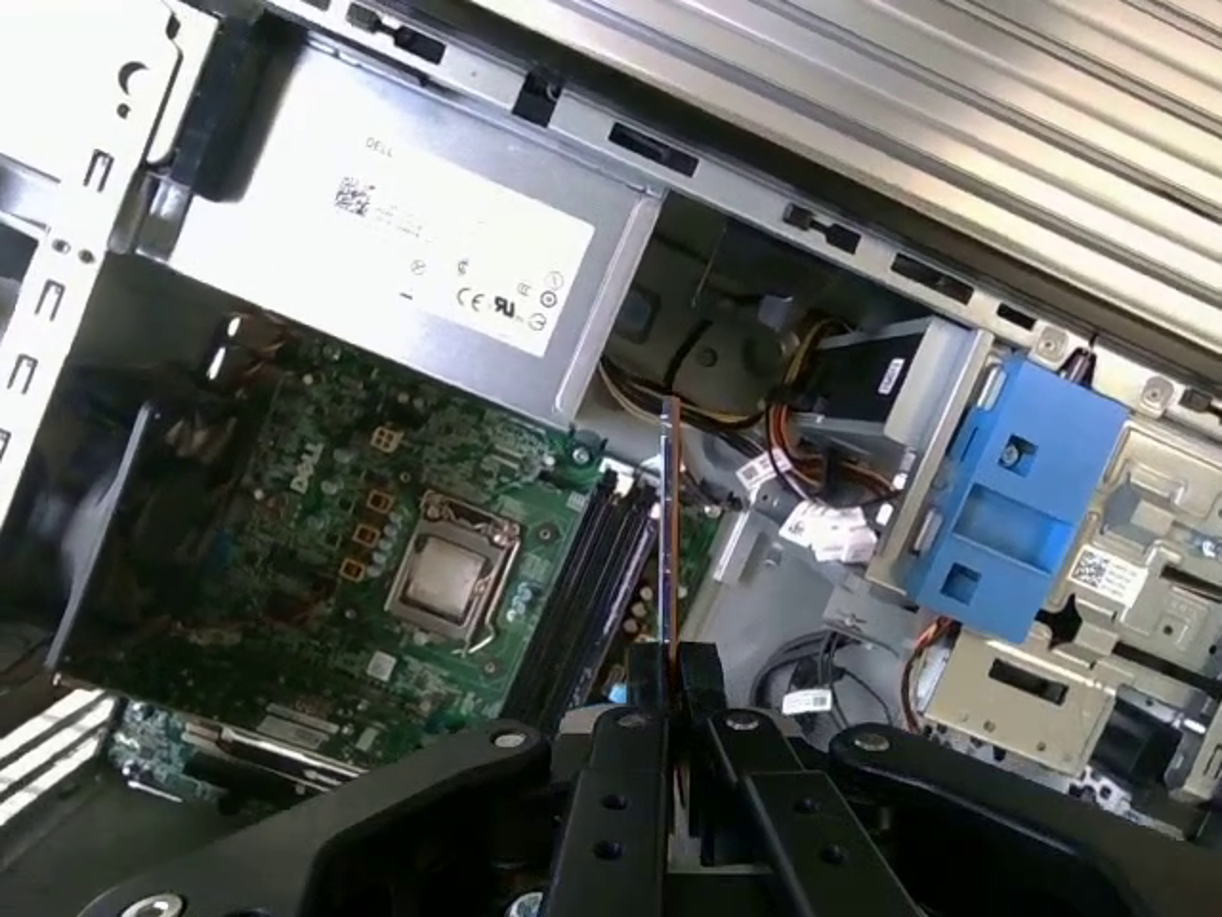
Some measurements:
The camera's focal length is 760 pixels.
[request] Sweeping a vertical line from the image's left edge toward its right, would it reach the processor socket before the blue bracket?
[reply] yes
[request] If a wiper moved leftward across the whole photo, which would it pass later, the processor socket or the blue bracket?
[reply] the processor socket
